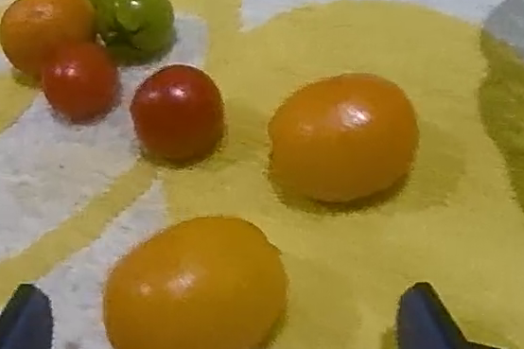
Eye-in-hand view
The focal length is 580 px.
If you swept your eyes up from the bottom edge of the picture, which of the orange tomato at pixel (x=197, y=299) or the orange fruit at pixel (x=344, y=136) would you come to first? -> the orange tomato
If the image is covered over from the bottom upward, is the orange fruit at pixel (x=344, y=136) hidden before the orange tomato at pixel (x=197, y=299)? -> no
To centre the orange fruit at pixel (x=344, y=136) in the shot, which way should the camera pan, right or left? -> right
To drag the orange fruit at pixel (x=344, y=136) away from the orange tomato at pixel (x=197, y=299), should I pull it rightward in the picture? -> yes
